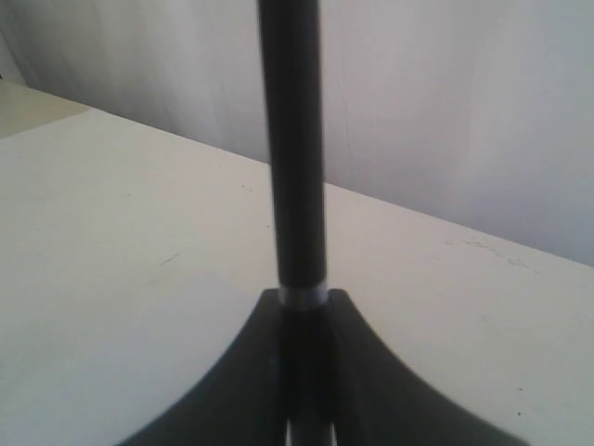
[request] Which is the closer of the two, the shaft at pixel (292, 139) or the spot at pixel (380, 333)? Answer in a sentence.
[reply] Pretty sure it's the shaft at pixel (292, 139).
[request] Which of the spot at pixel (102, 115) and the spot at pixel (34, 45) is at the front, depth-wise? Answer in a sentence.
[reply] The spot at pixel (102, 115) sits closer.
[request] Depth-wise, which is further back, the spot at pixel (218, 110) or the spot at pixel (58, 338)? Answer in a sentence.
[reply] It would be the spot at pixel (218, 110).
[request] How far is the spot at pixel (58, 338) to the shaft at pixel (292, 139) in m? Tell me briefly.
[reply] Somewhere around 0.490m.
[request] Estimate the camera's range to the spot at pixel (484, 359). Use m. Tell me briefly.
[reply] Depth: 0.401m.
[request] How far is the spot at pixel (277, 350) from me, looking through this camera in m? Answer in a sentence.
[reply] It's about 0.091m away.
